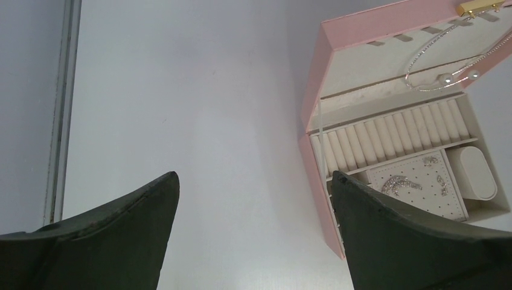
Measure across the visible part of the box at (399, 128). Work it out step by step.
Actual span ≈ 23.9 cm
Edge pixels: (304, 128), (480, 128)
Apparent span = 480 − 304 = 176 px
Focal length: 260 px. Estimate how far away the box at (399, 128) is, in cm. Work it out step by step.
Distance = focal length × actual span / apparent span = 260 × 23.9 / 176 = 35.3 cm
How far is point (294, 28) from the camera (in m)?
0.448
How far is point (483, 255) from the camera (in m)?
0.050
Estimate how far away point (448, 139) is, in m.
0.355
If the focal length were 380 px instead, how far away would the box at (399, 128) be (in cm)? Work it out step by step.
Distance = focal length × actual span / apparent span = 380 × 23.9 / 176 = 51.6 cm
